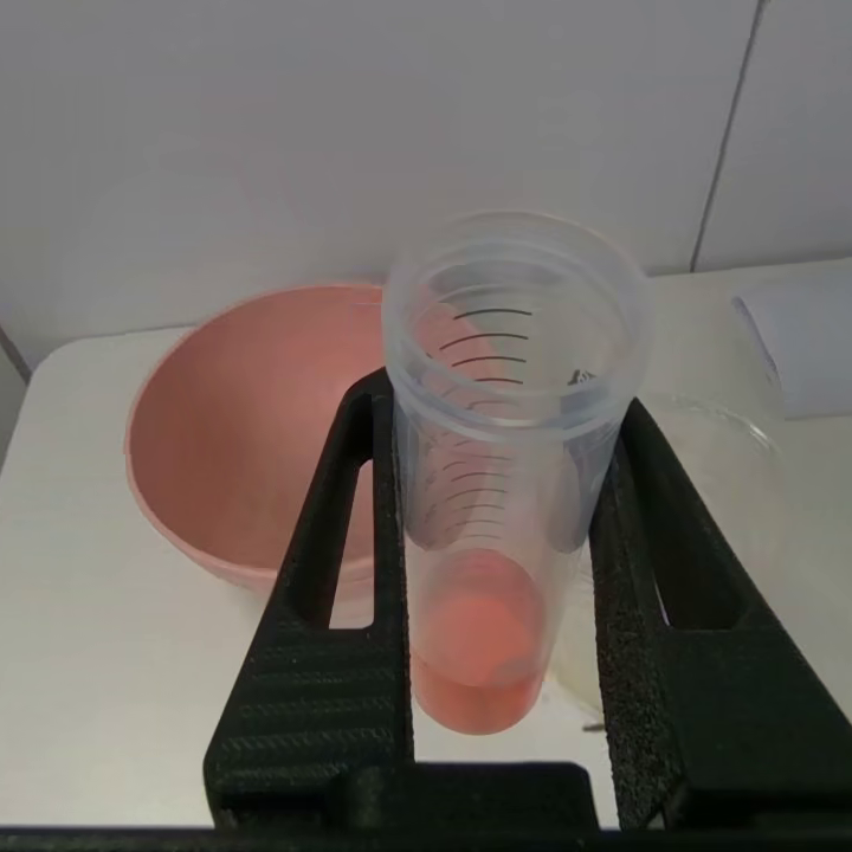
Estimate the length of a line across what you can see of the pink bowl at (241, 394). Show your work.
Actual size ≈ 13.0 cm
Opposite edges: (176, 546), (307, 287)
Apparent size = √((307 − 176)² + (546 − 287)²) = 290 px
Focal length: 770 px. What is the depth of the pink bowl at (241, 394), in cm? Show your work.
Depth = focal length × actual size / apparent size = 770 × 13.0 / 290 = 34.5 cm
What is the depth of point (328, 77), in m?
0.34
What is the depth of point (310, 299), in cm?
35.4
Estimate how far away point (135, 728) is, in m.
0.31
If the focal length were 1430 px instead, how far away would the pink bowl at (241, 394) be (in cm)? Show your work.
Depth = focal length × actual size / apparent size = 1430 × 13.0 / 290 = 64.1 cm
